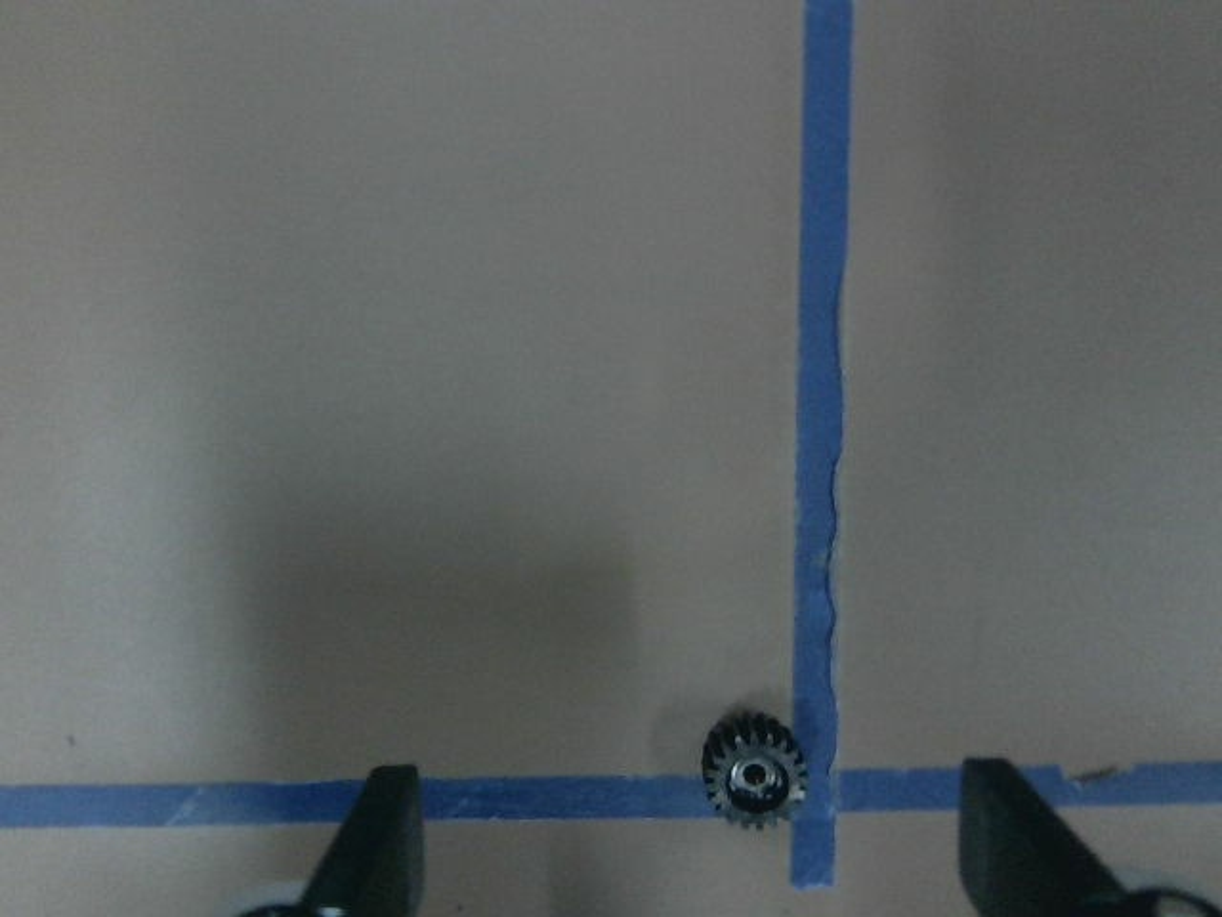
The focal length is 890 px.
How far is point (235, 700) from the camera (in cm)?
19.6
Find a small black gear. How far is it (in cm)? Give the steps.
Pixel: (753, 763)
Edges: (755, 713), (755, 826)
Apparent size = 826 - 713 = 113 px
True size: about 2.5 cm
Distance = focal length * true size / apparent size = 890 * 2.5 / 113 = 19.7 cm
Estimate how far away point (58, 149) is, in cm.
17.5
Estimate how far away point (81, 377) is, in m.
0.183
